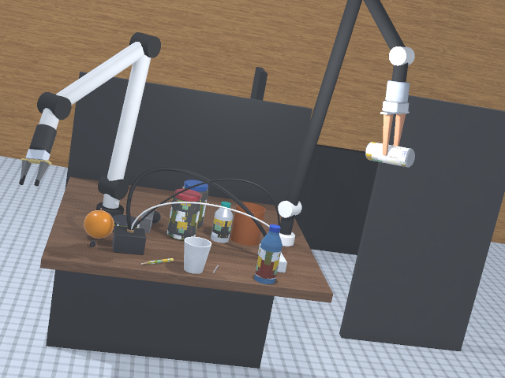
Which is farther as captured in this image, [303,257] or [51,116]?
[303,257]

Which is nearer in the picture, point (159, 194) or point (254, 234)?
point (254, 234)

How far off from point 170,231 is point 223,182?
1.709 feet

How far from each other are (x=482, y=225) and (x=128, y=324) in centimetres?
153.0

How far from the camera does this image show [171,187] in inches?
113.70

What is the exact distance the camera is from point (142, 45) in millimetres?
2384

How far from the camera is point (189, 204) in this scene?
2388mm

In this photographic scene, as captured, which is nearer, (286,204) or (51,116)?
(51,116)

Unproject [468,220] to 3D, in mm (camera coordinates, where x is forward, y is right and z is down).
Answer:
(3436, 906, 134)

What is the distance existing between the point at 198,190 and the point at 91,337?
861 mm

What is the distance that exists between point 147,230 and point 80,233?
204 millimetres

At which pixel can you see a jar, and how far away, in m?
(184, 215), 2.395 m

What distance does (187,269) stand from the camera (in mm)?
2199

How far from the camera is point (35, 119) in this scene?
5159 mm

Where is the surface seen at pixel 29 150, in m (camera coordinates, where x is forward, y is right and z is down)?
(2.209, -0.601, -0.105)

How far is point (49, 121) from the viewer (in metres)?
2.22

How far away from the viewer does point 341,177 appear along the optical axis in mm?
4472

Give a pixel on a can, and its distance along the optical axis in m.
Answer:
(391, 156), 2.286 m

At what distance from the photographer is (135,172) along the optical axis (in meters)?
2.86
